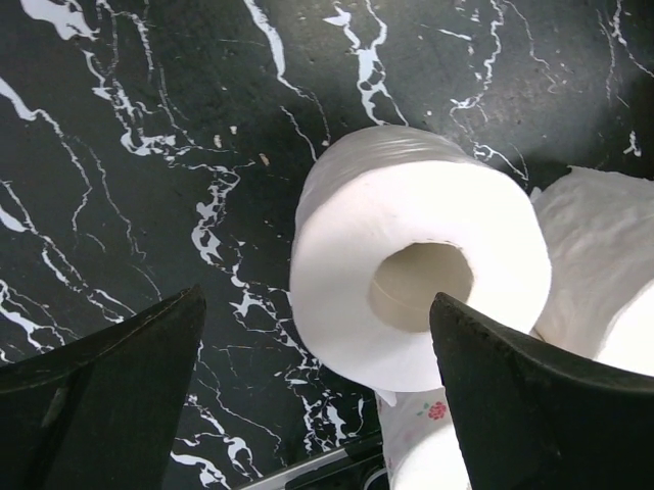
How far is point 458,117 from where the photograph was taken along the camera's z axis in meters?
0.228

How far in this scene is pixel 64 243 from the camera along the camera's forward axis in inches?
10.15

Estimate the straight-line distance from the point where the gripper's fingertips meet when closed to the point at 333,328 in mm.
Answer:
22

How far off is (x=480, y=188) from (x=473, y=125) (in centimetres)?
10.7

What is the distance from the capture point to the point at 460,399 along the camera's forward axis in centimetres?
11.4

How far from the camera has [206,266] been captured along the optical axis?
265 mm

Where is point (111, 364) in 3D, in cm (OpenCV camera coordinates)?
(-4.4, 2.5, 8.5)

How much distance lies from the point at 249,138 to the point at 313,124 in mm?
38

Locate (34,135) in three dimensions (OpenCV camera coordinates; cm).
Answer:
(-16.6, -6.5, 23.0)

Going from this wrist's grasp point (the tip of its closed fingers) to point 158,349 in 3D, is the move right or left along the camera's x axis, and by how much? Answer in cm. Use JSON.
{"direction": "left", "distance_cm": 4.2}

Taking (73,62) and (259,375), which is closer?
(73,62)

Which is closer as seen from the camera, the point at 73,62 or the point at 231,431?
the point at 73,62

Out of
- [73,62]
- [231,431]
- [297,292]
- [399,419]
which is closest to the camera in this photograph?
[297,292]

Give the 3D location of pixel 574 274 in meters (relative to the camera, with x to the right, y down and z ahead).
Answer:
(0.123, 0.013, 0.191)

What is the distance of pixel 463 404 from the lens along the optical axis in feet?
0.368

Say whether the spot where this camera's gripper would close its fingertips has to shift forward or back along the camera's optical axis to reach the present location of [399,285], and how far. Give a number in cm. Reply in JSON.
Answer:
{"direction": "forward", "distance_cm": 3.2}

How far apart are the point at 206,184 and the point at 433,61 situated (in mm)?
147

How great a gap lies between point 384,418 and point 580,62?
0.221m

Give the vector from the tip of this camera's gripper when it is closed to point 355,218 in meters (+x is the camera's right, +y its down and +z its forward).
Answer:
(0.015, -0.029, -0.003)

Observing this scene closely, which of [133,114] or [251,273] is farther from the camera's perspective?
[251,273]

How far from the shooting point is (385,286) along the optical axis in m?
0.177

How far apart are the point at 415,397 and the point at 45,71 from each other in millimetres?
260

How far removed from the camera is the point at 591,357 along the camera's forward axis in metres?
0.174

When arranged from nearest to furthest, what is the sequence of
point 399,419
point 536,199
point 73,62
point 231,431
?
point 399,419
point 73,62
point 536,199
point 231,431

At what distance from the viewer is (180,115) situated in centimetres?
22.7

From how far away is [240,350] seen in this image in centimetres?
29.3

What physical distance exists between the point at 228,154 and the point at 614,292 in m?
0.205
